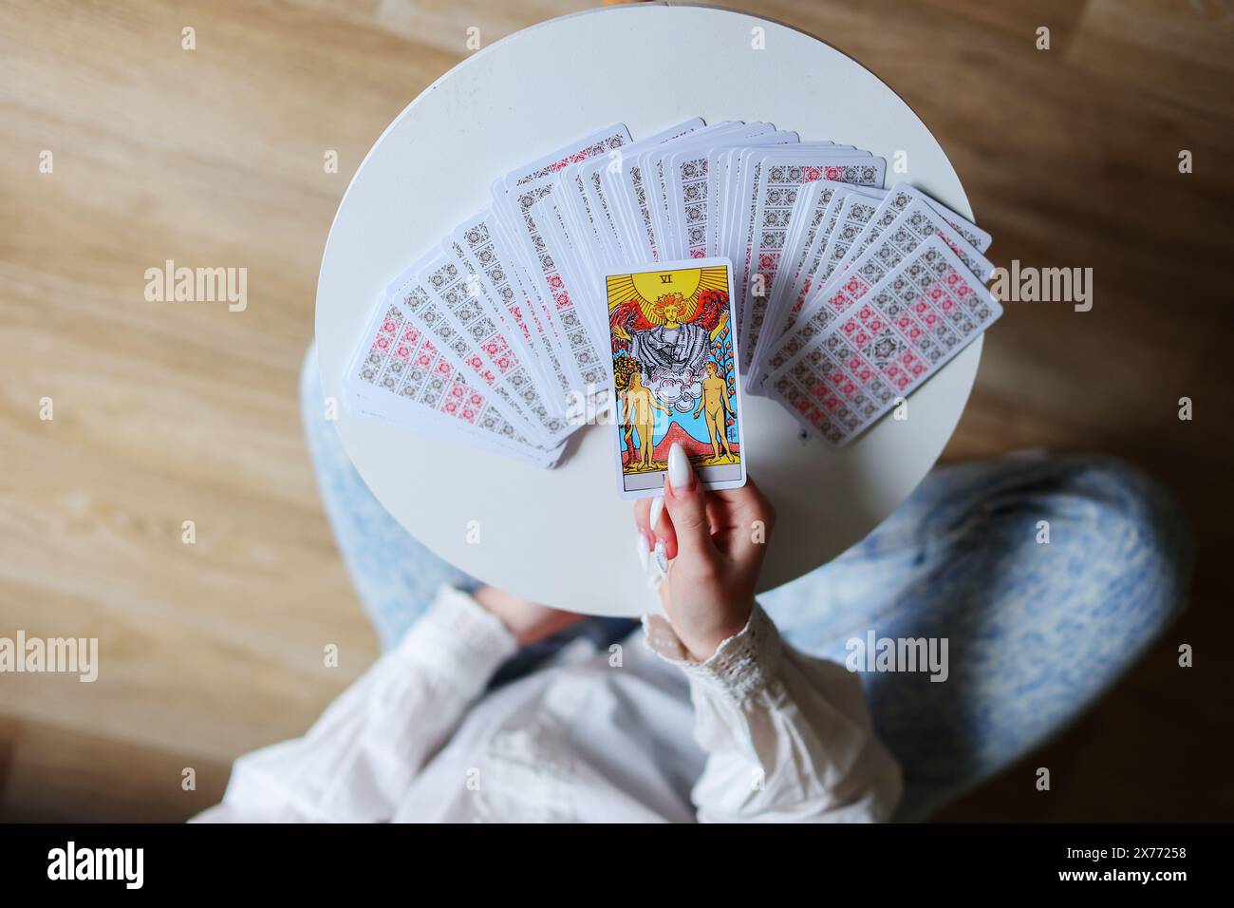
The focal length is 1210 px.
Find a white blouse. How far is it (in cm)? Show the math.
Position in the image: (575, 735)
Edge pixels: (234, 765), (867, 730)
Size in the image = sqrt((867 - 234)^2 + (765 - 730)^2) = 634 px
Actual size ≈ 40.4 cm
Depth = focal length * actual size / size in the image = 1210 * 40.4 / 634 = 77.1 cm
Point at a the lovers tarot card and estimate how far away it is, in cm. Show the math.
Position in the image: (677, 374)
Edge pixels: (659, 493), (671, 263)
Size in the image = sqrt((671 - 659)^2 + (493 - 263)^2) = 230 px
Actual size ≈ 12.6 cm
Depth = focal length * actual size / size in the image = 1210 * 12.6 / 230 = 66.3 cm
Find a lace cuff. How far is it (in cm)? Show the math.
Position in the image: (728, 657)
Edge pixels: (646, 645), (778, 664)
Size in the image = sqrt((778 - 646)^2 + (664 - 645)^2) = 133 px
Actual size ≈ 7.3 cm
Depth = focal length * actual size / size in the image = 1210 * 7.3 / 133 = 66.4 cm
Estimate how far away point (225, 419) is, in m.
1.06
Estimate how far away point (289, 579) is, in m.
1.07
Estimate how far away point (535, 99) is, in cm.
67.7
